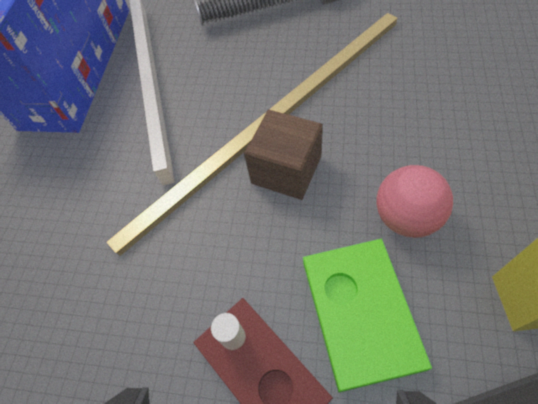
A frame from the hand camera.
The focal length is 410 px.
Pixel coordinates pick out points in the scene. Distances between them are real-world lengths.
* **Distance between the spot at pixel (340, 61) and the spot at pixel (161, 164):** 0.15 meters
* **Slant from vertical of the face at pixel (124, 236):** 89 degrees
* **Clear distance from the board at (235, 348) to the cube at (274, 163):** 0.07 meters
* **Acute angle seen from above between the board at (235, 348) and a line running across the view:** 48 degrees
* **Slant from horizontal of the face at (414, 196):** 24 degrees
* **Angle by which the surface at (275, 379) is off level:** 0 degrees
